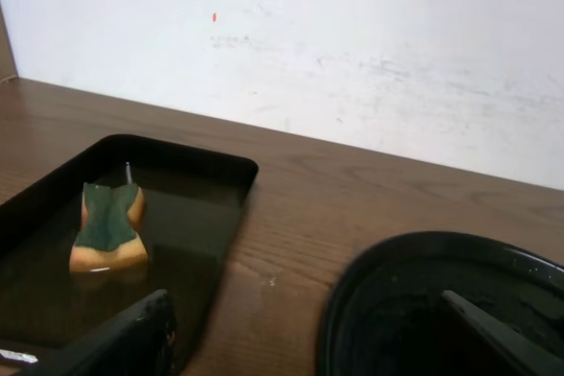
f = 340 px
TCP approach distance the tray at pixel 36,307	11.0 centimetres
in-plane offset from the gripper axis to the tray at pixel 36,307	19.6 centimetres to the left, 11.4 centimetres down
